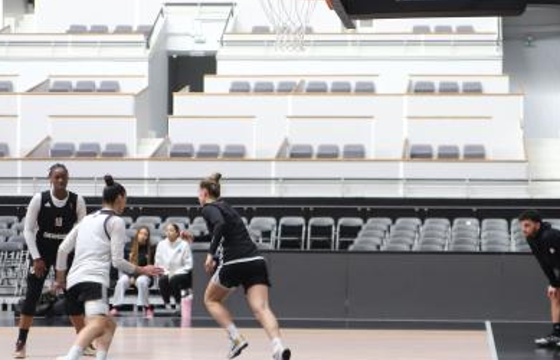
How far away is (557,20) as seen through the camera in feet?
127

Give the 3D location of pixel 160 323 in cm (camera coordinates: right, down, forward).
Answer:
(-167, 200, 1946)

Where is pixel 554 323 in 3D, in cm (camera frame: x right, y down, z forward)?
(320, 167, 1597)

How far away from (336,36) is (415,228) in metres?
11.2

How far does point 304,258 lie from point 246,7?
59.7ft

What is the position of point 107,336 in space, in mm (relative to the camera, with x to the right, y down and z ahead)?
(-1467, 1327, 11880)

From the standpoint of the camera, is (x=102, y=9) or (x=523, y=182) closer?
(x=523, y=182)

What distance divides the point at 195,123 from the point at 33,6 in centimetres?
1287

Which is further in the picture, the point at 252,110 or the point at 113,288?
the point at 252,110

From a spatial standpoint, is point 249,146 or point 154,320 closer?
point 154,320

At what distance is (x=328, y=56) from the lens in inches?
1337

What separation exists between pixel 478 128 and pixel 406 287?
34.0 feet

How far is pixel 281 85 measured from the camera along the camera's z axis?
32.4 metres

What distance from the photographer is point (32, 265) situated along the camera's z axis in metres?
13.9

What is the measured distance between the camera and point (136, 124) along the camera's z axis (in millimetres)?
31662

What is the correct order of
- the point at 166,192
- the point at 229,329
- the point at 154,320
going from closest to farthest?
the point at 229,329, the point at 154,320, the point at 166,192

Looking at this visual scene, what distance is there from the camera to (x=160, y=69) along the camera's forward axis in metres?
36.7

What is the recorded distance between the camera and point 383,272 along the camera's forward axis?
20.2 m

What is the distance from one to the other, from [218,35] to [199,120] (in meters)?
6.76

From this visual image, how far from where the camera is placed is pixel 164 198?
27445 mm

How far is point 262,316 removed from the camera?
41.4 feet

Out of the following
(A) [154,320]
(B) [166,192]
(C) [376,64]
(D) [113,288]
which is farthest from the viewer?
(C) [376,64]

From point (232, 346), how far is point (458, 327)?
5.74 m
